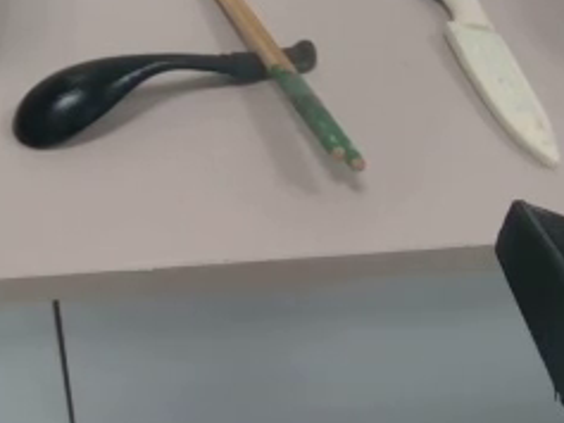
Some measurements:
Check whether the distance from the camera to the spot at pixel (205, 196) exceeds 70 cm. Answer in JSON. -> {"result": false}
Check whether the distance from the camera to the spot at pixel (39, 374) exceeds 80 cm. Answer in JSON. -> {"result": false}
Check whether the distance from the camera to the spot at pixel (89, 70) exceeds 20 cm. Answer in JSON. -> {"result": true}
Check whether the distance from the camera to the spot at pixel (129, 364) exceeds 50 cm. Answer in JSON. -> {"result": false}
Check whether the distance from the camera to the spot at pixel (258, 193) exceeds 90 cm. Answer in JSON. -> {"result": false}
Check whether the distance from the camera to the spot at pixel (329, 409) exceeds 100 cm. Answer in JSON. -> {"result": false}
